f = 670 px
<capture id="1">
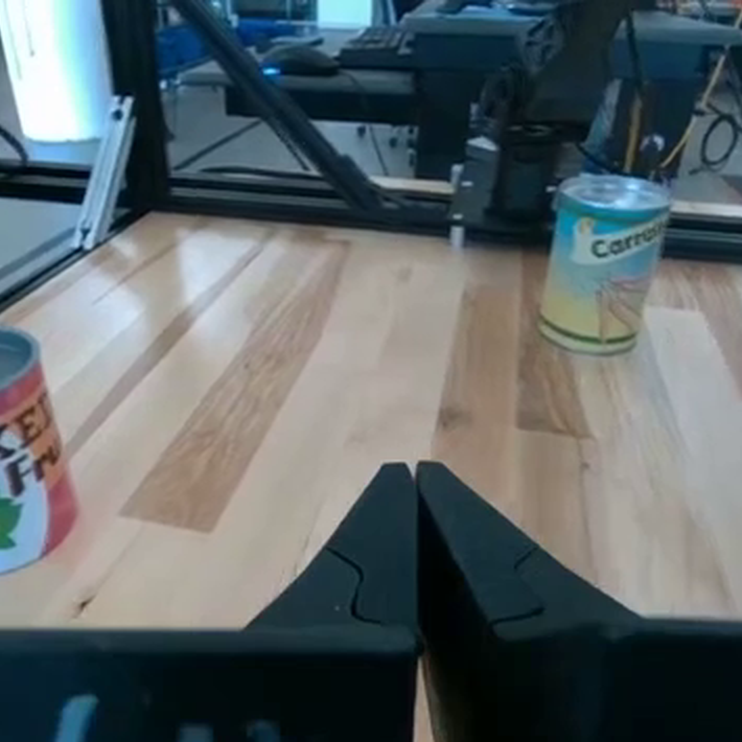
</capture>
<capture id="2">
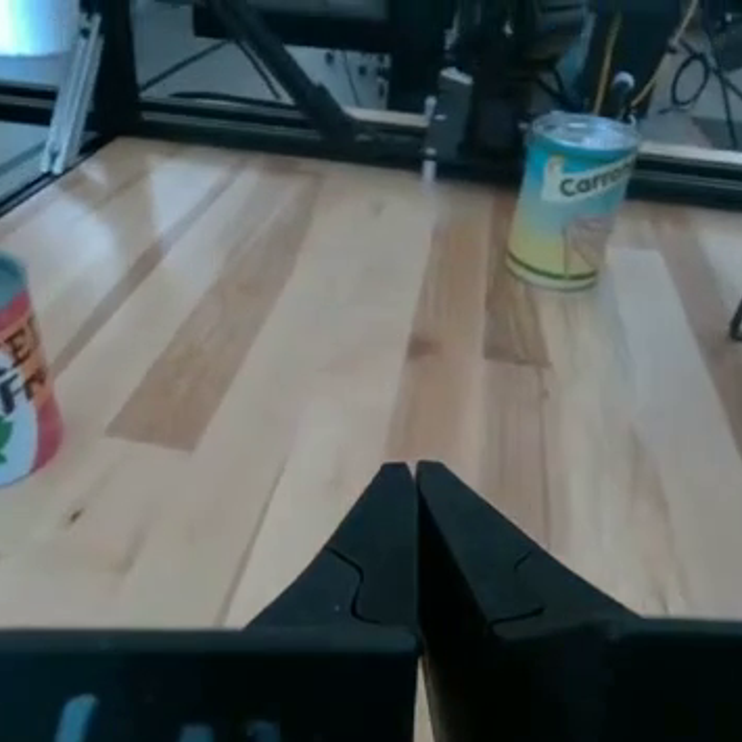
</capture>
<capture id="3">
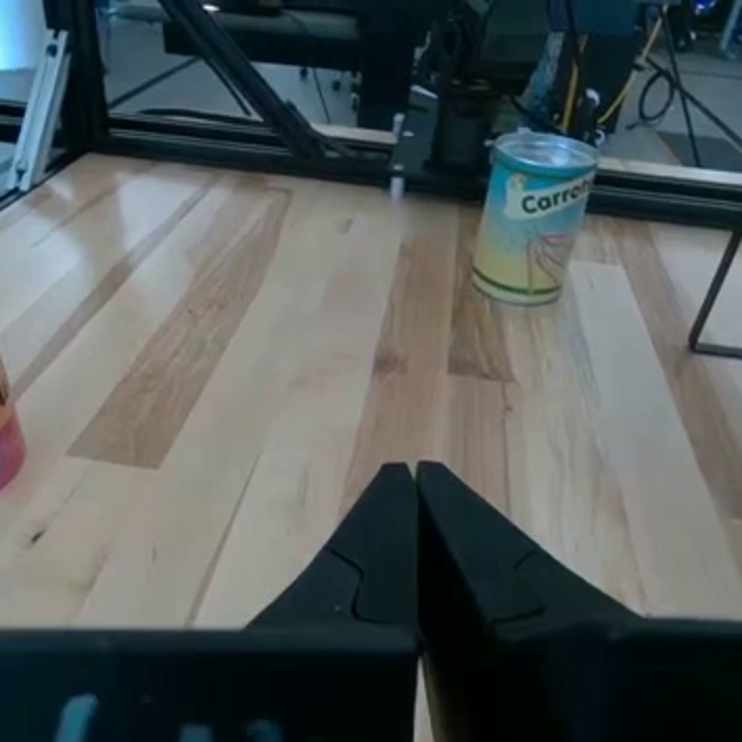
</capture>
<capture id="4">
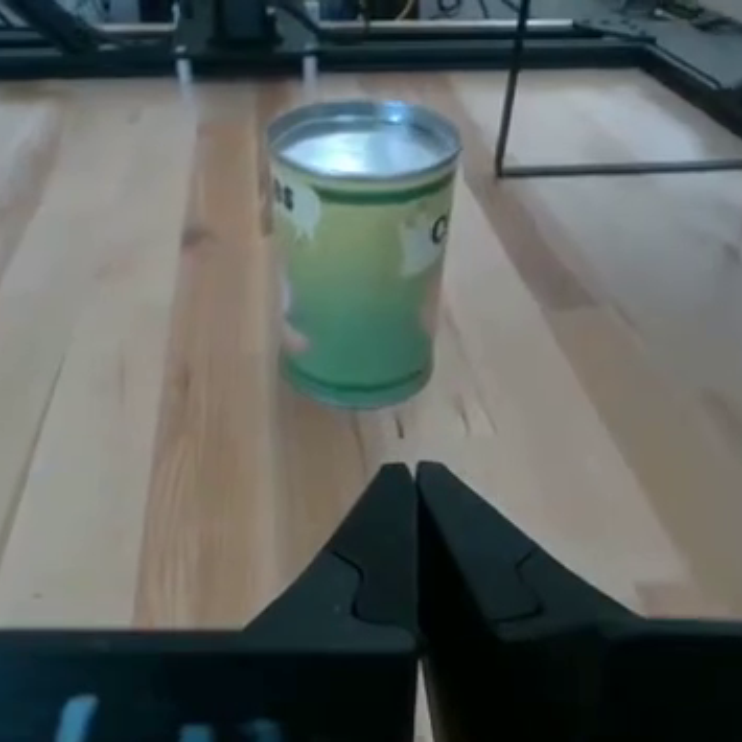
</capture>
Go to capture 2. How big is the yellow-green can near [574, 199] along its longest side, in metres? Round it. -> 0.12 m, roughly.
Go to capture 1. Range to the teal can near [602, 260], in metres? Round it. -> Maybe 0.41 m.
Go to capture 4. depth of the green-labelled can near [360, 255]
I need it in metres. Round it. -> About 0.23 m from the camera.
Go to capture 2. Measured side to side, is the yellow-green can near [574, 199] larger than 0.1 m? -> no
